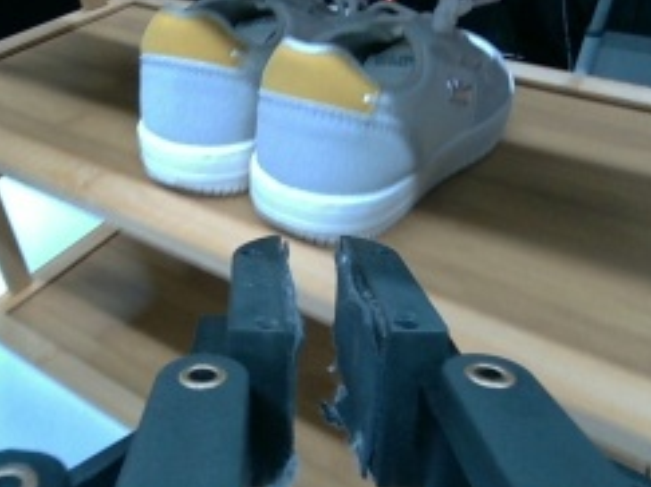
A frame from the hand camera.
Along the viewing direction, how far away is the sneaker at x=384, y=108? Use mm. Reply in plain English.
From the lens, the sneaker at x=384, y=108 is about 187 mm away.
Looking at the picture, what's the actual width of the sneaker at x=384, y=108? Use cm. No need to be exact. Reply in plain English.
Measured across, the sneaker at x=384, y=108 comes to 8 cm.
